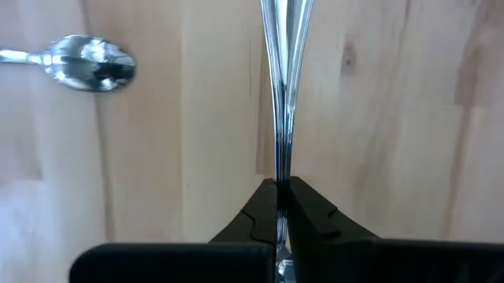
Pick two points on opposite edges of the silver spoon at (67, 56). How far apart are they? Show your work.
Real size ≈ 2.7 cm
Endpoints: (64, 84), (71, 35)
Size in pixels = sqrt((71 - 64)^2 + (84 - 35)^2) = 49 px
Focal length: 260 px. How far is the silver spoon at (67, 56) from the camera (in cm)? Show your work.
Distance from the camera = focal length * real size / size in pixels = 260 * 2.7 / 49 = 14.3 cm
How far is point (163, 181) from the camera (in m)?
0.156
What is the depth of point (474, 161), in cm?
14.7
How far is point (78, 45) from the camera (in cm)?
13.9
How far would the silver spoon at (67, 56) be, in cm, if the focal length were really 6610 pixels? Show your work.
Distance from the camera = focal length * real size / size in pixels = 6610 * 2.7 / 49 = 364.2 cm
